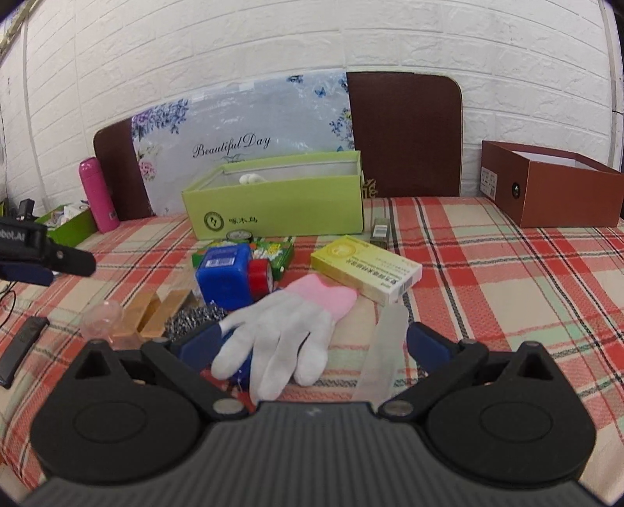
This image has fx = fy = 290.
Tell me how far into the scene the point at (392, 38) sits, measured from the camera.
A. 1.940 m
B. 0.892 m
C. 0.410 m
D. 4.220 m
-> C
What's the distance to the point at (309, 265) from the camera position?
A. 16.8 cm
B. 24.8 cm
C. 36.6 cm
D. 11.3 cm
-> C
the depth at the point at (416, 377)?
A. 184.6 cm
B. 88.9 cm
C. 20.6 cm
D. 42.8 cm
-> C
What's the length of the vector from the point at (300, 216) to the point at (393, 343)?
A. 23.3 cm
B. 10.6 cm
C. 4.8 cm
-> A
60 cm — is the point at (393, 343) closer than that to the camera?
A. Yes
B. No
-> A
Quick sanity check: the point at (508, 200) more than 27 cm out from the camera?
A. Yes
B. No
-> A
